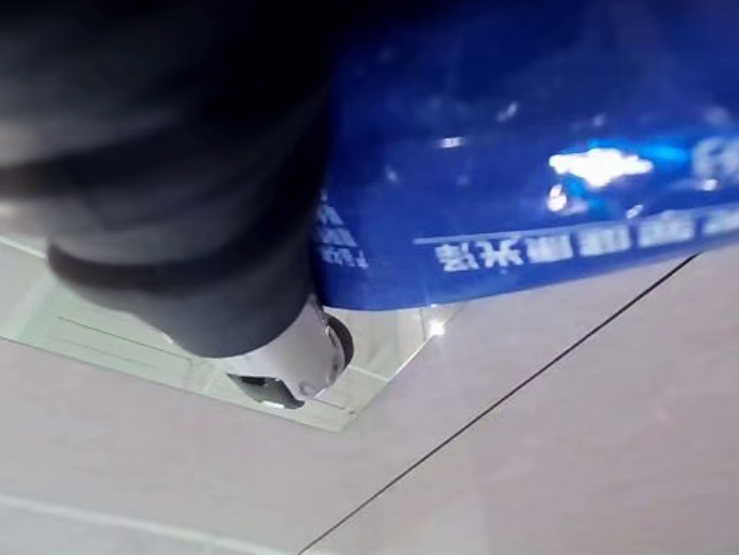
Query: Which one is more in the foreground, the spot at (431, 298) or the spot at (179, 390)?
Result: The spot at (431, 298).
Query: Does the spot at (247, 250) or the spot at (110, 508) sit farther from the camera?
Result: The spot at (110, 508).
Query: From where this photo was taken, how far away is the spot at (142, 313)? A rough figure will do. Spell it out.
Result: Seven centimetres.
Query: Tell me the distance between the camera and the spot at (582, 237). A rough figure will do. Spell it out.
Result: Seven centimetres.
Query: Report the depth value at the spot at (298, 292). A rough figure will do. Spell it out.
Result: Eight centimetres.
